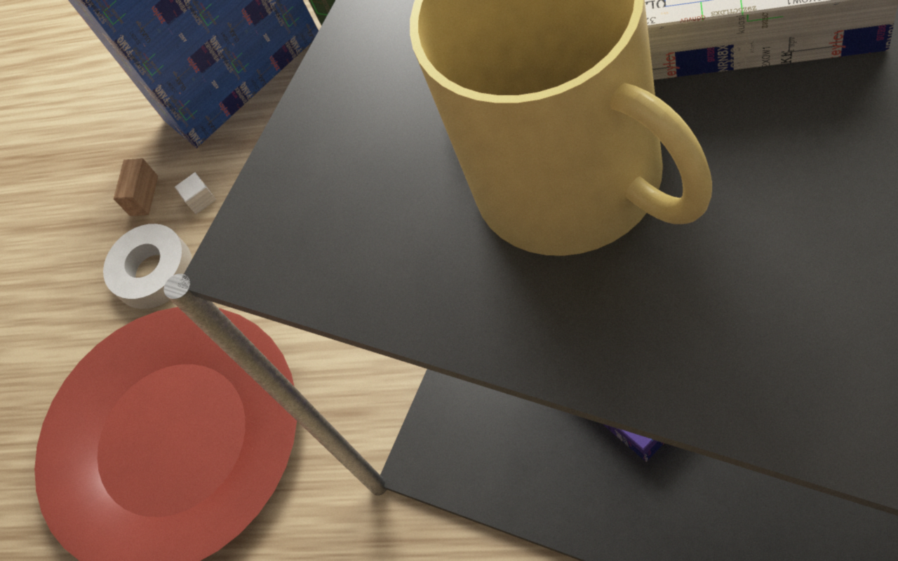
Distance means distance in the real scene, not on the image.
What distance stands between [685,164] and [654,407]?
0.315 feet

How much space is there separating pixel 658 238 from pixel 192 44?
1.814 feet

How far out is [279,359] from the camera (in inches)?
30.94

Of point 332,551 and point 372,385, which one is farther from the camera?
point 372,385

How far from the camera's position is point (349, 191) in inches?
18.57

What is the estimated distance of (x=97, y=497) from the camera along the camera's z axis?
2.552 ft

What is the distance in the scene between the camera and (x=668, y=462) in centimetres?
68.8

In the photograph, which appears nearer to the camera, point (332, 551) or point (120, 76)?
point (332, 551)

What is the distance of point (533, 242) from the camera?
425 millimetres

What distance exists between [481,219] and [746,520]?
32.6cm

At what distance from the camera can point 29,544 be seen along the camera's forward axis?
78.1cm

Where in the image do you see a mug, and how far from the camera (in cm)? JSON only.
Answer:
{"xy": [565, 135], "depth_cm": 35.9}

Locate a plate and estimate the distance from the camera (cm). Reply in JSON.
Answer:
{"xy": [161, 444], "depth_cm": 78.9}

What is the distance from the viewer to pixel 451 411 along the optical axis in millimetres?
742

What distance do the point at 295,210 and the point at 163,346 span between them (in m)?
0.391

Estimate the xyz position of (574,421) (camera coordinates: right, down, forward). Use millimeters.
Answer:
(87, 97, 717)

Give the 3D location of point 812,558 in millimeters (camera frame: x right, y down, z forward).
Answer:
(223, 171, 639)

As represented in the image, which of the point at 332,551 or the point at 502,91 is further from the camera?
the point at 332,551

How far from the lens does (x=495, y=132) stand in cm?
36.0
